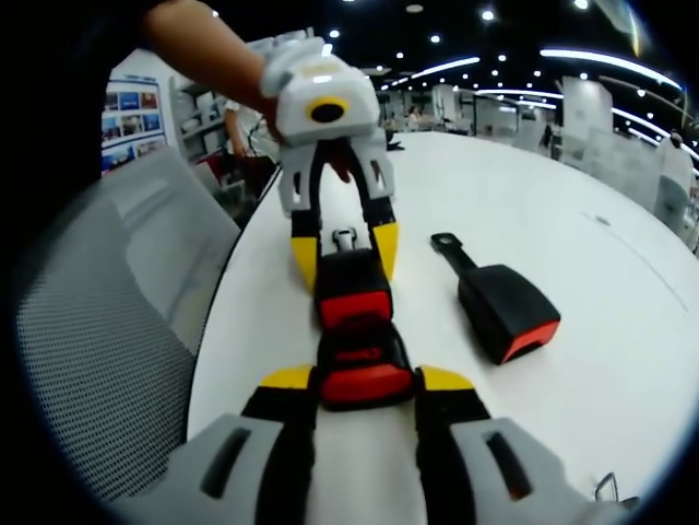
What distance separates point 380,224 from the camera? About 17.8 cm
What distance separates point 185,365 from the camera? About 14.6 cm
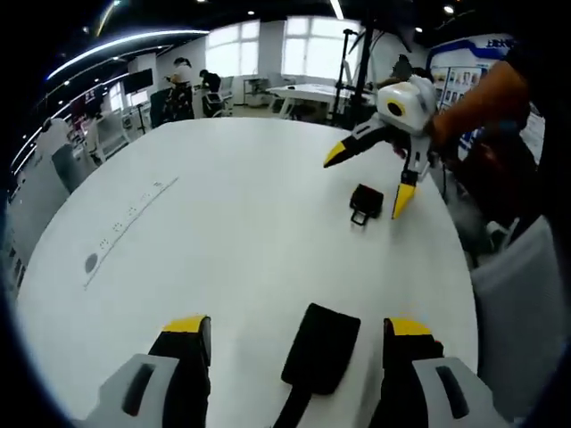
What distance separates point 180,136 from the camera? About 50.6 cm
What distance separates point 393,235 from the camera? About 25.3 cm
